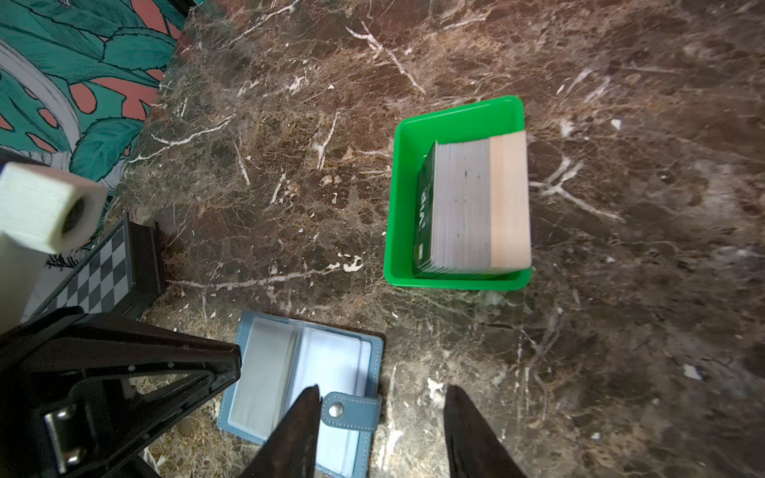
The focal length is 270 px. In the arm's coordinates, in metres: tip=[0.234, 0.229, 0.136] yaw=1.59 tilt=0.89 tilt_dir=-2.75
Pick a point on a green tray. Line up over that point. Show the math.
Green tray: at (474, 122)
Going straight down, the gripper lands at: (445, 374)
Error right in the image ≈ 0.045 m
Error up in the image ≈ 0.172 m
Image right, in the arm's axes = (cos(yaw), sin(yaw)) = (cos(1.59), sin(1.59)) = (-0.019, 1.000)
Image up, in the arm's axes = (-sin(yaw), cos(yaw)) = (-1.000, -0.019)
Move = error right × image right + error up × image up = 0.045 × (-0.019, 1.000) + 0.172 × (-1.000, -0.019) = (-0.173, 0.042) m
Target = tip + move = (0.234, 0.229) + (-0.173, 0.042) = (0.061, 0.271) m
Length of the move = √((-0.173)² + 0.042²) = 0.178 m
Lined up before moving (within 0.02 m)? 0.178 ≥ 0.02, so no
